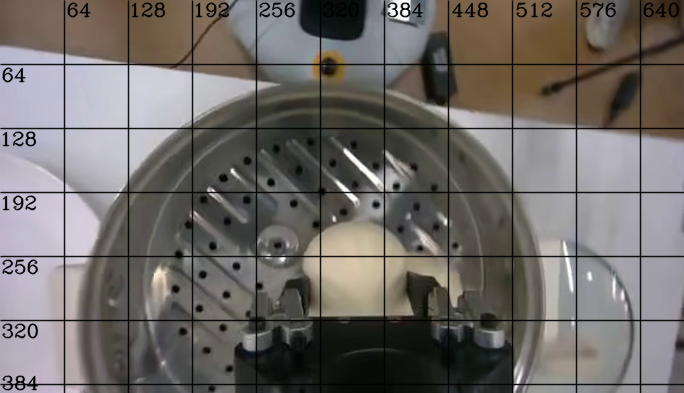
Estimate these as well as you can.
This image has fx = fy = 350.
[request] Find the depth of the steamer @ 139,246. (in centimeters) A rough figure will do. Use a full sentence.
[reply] The distance from the camera to the steamer @ 139,246 is 25 cm.
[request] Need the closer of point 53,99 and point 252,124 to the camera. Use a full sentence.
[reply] Looking at point 53,99 and point 252,124, what sits nearer the lens is point 252,124.
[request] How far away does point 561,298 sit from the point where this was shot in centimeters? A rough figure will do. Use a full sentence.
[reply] The camera sees point 561,298 at a depth of 48 cm.
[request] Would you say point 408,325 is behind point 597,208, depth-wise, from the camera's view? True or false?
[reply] False.
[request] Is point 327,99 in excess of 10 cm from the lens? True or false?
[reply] True.
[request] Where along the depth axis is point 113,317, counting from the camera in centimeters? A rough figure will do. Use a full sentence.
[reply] The depth at point 113,317 is 23 cm.
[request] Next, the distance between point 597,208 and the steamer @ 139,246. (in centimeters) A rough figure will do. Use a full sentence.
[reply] The segment joining point 597,208 and the steamer @ 139,246 has a length of 55 cm.
